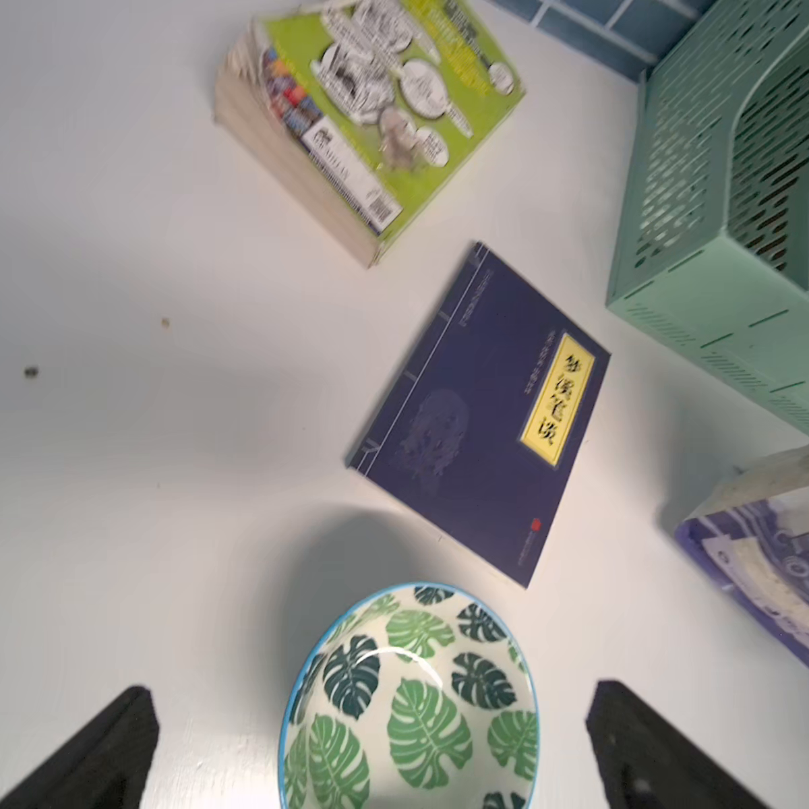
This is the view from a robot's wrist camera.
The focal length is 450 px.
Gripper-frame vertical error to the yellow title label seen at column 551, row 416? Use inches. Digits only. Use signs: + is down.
1.7

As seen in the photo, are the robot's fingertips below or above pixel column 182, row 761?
above

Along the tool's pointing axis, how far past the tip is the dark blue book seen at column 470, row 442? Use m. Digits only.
0.193

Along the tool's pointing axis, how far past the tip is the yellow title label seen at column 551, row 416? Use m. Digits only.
0.222

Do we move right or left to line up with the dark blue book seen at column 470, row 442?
right

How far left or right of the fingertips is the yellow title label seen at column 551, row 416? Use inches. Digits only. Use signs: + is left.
-4.9

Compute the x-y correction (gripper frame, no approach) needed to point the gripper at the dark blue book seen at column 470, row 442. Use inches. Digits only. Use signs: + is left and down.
(-2.5, 1.9)

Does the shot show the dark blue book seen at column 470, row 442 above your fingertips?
yes

